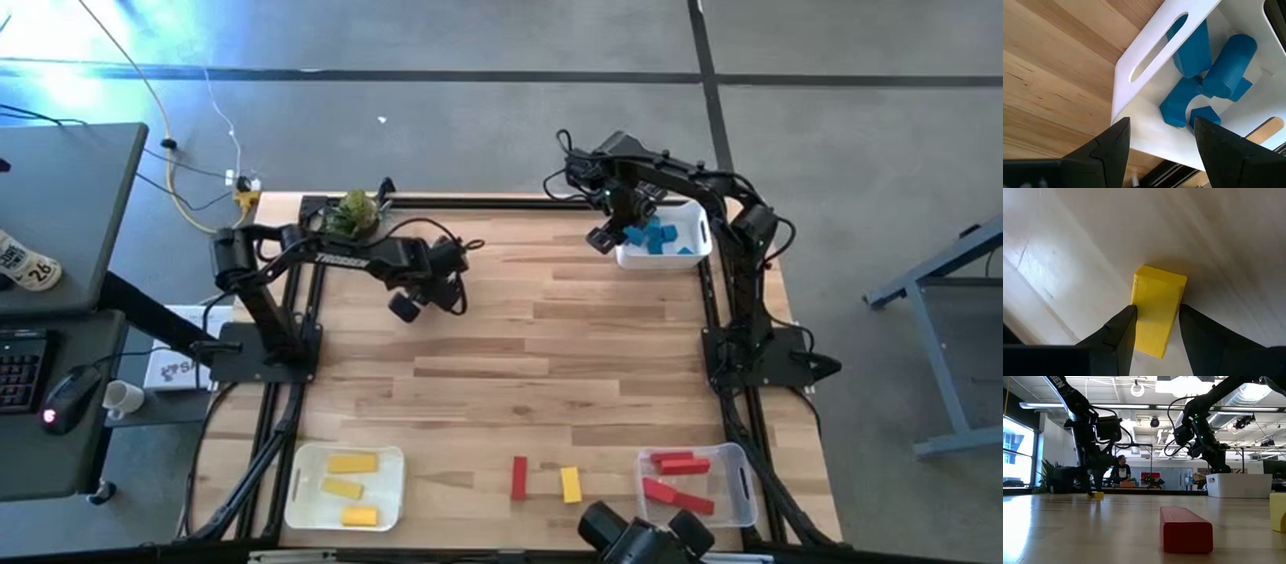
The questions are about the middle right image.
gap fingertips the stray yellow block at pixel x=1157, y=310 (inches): 0.4
